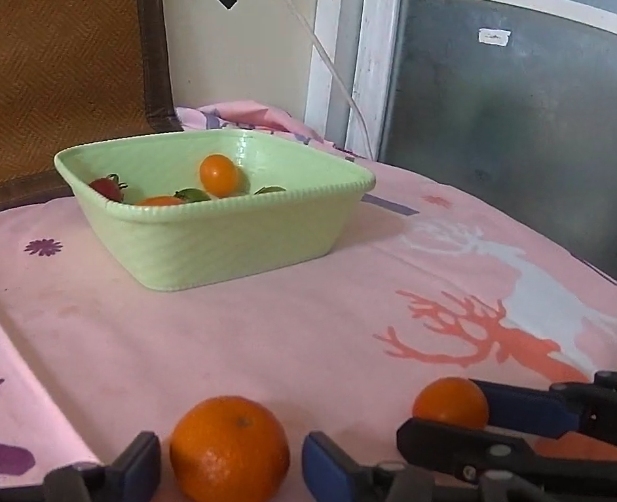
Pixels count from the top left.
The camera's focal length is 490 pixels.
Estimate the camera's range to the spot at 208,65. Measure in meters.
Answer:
I'd estimate 0.566m.
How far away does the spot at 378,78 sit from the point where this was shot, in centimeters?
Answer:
The spot at 378,78 sits about 63.2cm away.
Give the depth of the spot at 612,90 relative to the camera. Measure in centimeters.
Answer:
43.4cm or so.
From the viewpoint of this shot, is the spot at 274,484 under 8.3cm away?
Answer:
No
